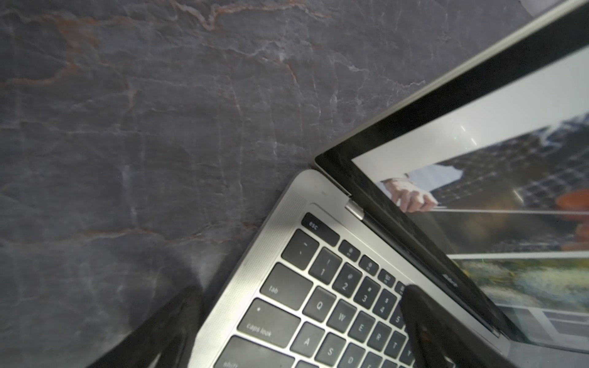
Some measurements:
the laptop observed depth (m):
0.10
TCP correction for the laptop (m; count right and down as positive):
[+0.07, -0.04]
